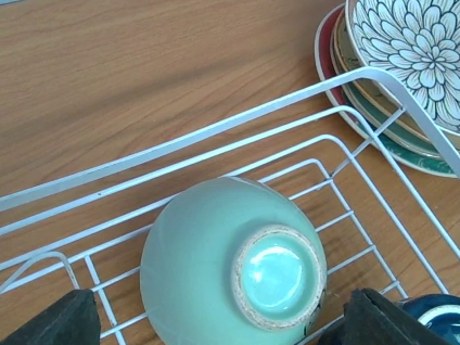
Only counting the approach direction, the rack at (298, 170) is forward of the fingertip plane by twenty-six centimetres.
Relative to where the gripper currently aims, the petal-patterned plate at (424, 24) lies twenty centimetres right and two centimetres up.
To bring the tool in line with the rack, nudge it right.
